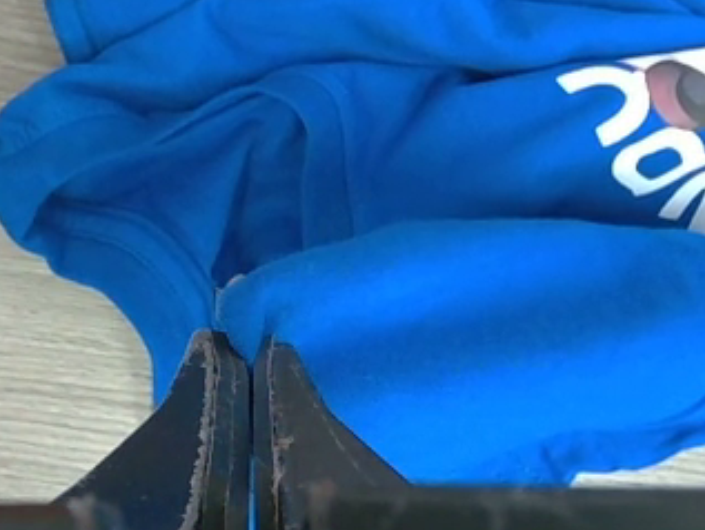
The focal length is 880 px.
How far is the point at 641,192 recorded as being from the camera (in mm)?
280

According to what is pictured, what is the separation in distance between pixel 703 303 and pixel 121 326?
180 mm

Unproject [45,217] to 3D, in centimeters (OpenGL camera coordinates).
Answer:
(-9.6, 1.5, -26.5)

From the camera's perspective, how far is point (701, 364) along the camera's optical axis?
257 millimetres

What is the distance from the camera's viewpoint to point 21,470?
11.39 inches

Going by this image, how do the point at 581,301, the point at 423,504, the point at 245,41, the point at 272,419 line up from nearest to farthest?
the point at 423,504, the point at 272,419, the point at 581,301, the point at 245,41

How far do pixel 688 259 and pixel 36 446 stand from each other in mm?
215

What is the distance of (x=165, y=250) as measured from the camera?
26.9 centimetres

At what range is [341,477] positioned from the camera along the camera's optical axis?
0.277 ft

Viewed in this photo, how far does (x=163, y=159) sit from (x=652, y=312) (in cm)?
15.0

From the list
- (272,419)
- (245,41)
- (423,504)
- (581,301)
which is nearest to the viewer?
(423,504)

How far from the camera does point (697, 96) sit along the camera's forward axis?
280 mm

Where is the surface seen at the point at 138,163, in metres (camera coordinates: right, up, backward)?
(-0.066, 0.031, -0.265)

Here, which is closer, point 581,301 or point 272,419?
point 272,419

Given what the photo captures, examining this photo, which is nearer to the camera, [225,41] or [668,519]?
[668,519]

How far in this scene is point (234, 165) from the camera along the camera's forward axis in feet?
0.89

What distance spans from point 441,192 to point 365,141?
0.03 meters

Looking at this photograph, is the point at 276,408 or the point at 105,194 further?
the point at 105,194

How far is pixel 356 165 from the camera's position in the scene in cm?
27.8

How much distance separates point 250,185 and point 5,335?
0.317 feet

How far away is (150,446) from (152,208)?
18.7 cm

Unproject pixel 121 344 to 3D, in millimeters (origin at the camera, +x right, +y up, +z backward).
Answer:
(-78, -27, -290)

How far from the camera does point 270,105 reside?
272 millimetres
